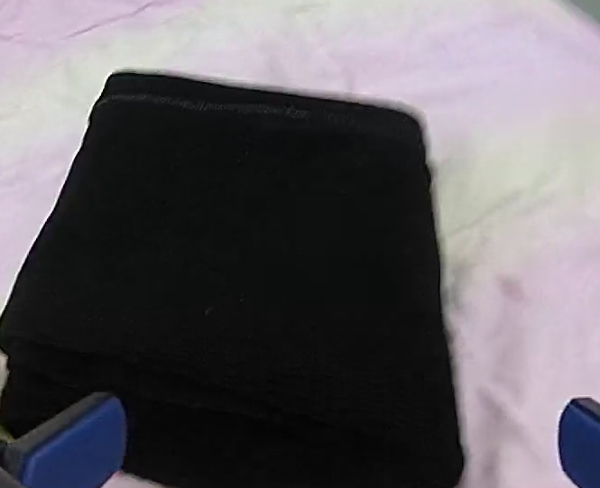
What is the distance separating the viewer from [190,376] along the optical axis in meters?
0.331

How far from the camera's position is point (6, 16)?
2.710ft

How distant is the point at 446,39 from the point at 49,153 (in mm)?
388

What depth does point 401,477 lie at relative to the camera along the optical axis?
28.8cm

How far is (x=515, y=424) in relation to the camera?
0.998ft

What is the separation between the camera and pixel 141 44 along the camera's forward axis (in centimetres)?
69.2

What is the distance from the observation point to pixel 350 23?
663mm

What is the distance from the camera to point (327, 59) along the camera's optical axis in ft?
2.009

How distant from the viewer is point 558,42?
1.987ft

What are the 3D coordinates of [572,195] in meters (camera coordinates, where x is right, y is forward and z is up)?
(0.179, 0.420, 0.032)

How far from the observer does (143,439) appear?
321mm

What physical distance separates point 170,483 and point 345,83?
0.388 meters

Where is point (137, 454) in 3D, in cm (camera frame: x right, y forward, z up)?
(-8.0, 31.5, -10.3)

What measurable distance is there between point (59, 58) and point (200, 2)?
0.579ft

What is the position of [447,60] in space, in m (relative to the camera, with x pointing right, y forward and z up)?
(0.133, 0.592, 0.167)
